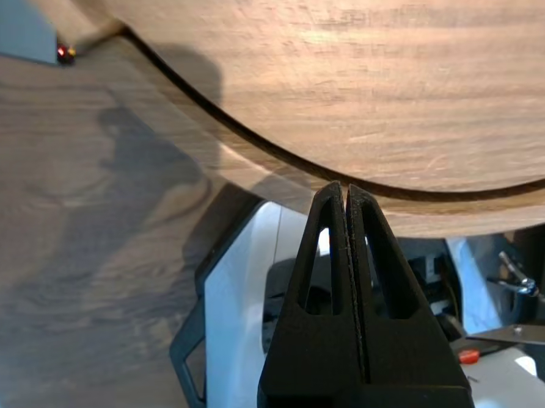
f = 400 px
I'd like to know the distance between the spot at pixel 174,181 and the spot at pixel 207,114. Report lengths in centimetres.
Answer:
63.4
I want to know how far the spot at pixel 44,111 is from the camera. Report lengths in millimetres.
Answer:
689
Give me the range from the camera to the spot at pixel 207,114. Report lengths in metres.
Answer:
0.153
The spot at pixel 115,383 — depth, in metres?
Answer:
0.877
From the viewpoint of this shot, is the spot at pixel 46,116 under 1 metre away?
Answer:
yes
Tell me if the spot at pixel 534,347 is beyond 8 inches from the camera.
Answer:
yes
